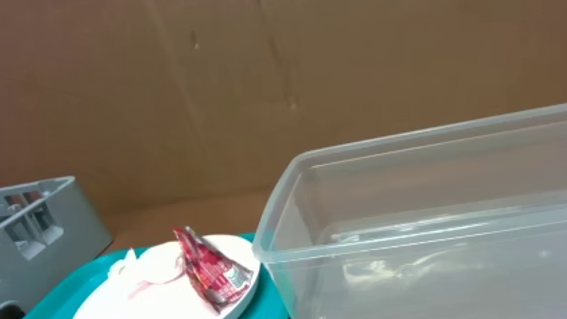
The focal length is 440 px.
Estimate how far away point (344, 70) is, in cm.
57.4
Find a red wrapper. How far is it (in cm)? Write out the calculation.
Position in the image: (220, 277)
Endpoints: (192, 285), (217, 250)
Size in pixels = sqrt((217 - 192)**2 + (285 - 250)**2) = 43 px
Actual size ~ 4.3 cm
Distance from the camera = focal length * actual size / size in pixels = 440 * 4.3 / 43 = 44.0 cm
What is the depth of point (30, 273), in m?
0.490
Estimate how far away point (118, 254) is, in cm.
54.1
